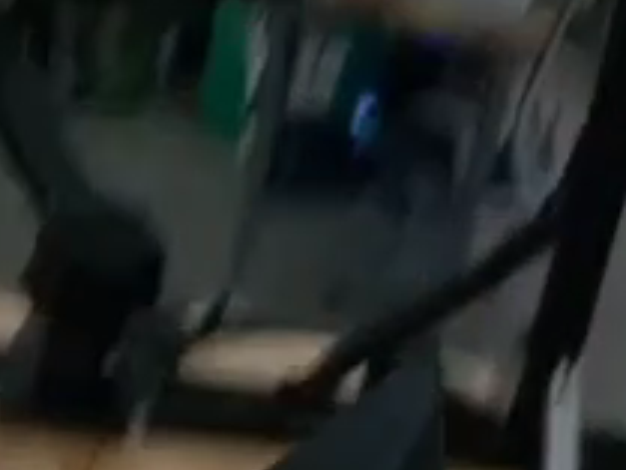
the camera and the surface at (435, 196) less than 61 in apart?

No.

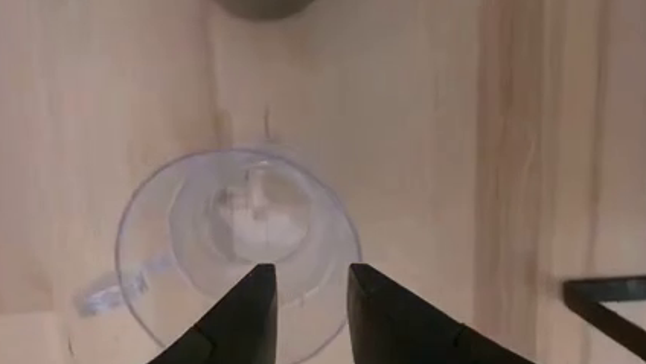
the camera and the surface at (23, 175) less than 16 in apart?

Yes.

